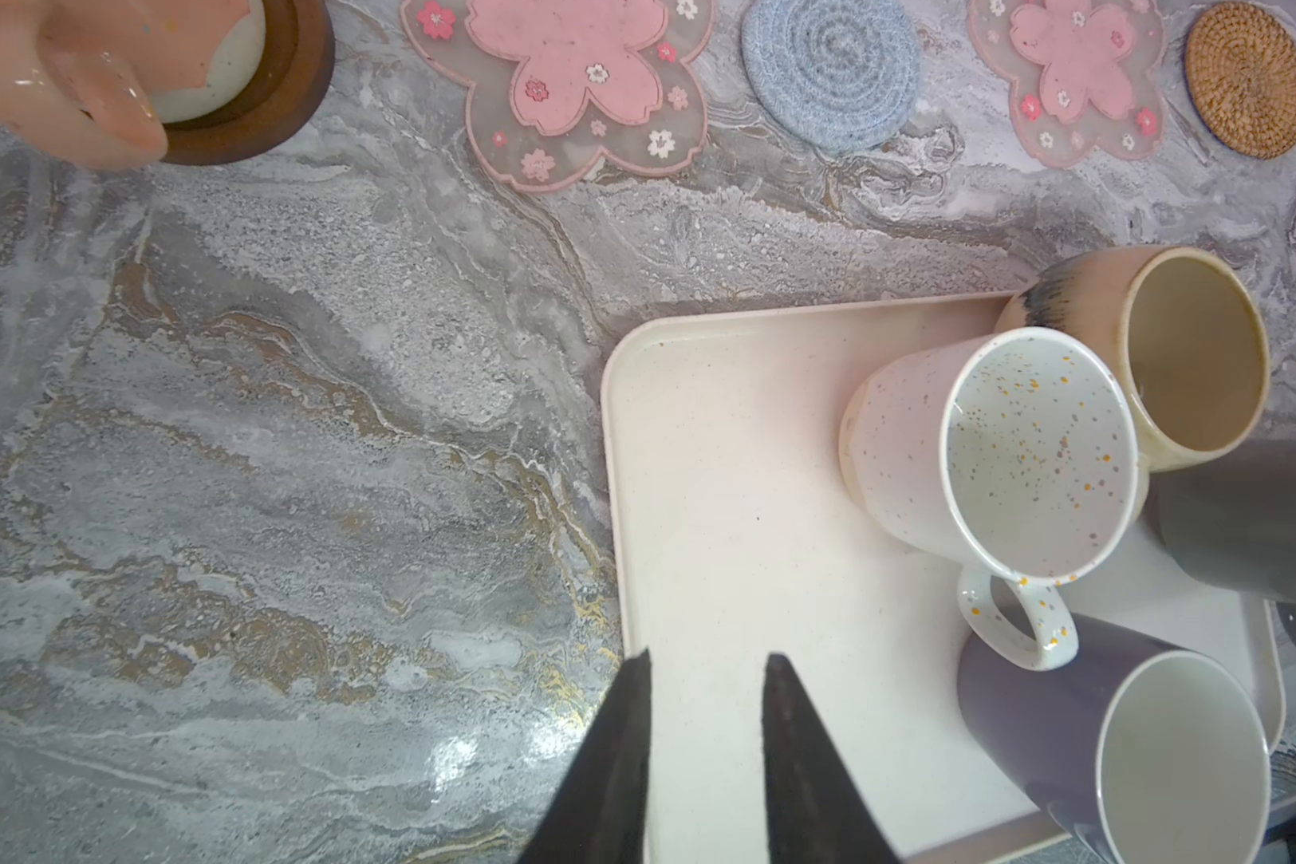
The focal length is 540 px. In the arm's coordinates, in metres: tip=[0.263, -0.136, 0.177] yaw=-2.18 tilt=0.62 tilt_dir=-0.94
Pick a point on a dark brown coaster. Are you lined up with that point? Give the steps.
Dark brown coaster: pixel (280, 72)
Going straight down, the gripper lands at: (622, 536)
Offset right in the picture ≈ -0.151 m
Offset up in the picture ≈ 0.191 m
Picture right, in the arm's axes = (cos(yaw), sin(yaw)) = (cos(-2.18), sin(-2.18)) = (-0.572, -0.820)
Picture up, in the arm's axes = (-sin(yaw), cos(yaw)) = (0.820, -0.572)
Move = offset right * picture right + offset up * picture up = -0.151 * (-0.572, -0.820) + 0.191 * (0.820, -0.572) = (0.243, 0.015) m
New position = tip + move = (0.263, -0.136) + (0.243, 0.015) = (0.506, -0.121) m
Distance to move = sqrt(0.243^2 + 0.015^2) = 0.243 m
Lined up (within 0.02 m)? 0.243 >= 0.02, so no
